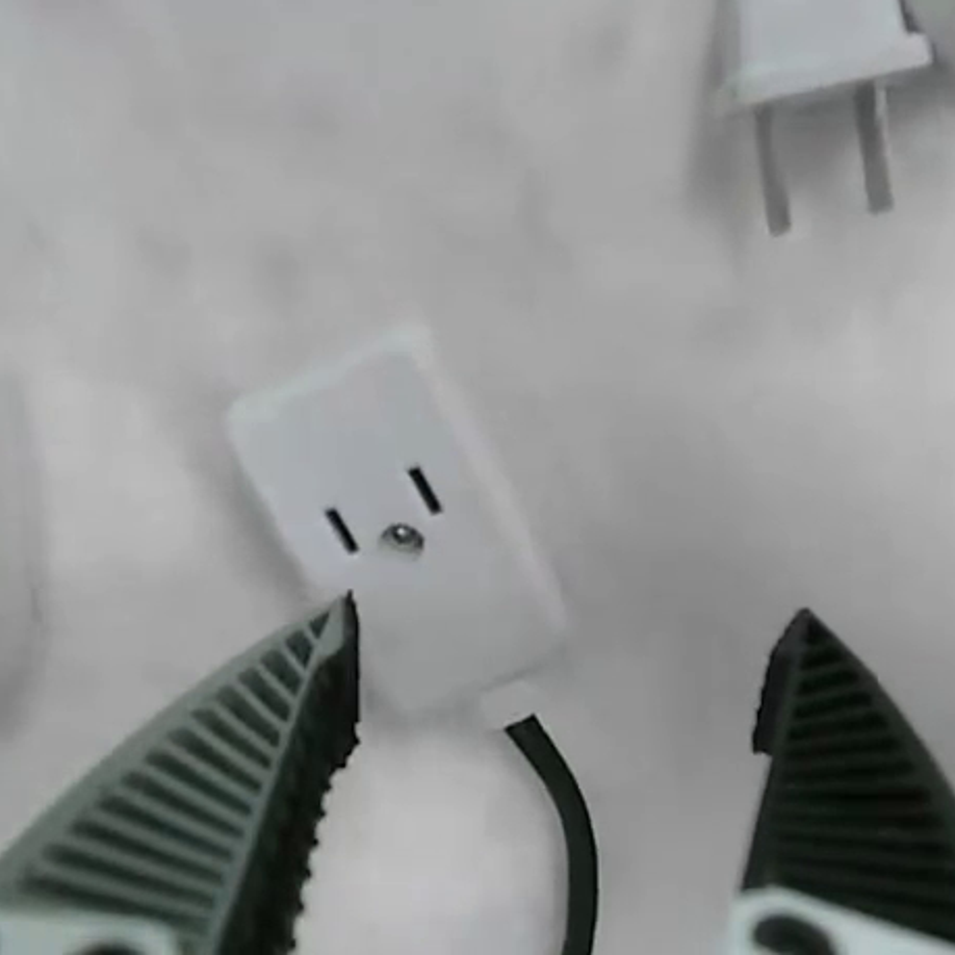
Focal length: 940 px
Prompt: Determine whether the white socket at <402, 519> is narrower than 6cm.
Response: yes

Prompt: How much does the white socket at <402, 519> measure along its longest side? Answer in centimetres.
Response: approximately 5.0cm

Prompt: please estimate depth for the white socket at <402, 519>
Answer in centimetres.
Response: approximately 12.6cm

